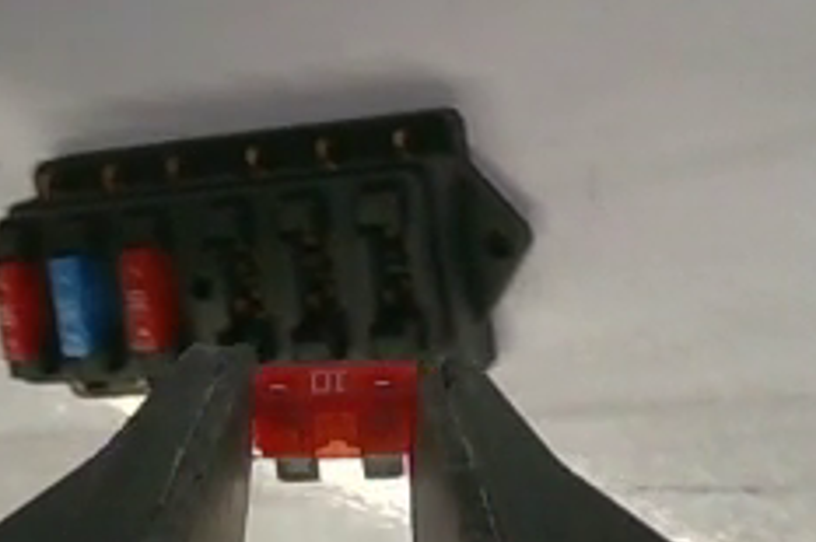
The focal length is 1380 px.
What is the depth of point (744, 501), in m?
0.258
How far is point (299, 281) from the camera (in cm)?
25.1
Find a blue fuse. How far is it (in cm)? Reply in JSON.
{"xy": [85, 309], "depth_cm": 25.9}
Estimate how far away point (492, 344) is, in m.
0.266
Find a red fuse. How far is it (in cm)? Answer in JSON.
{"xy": [148, 274], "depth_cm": 25.4}
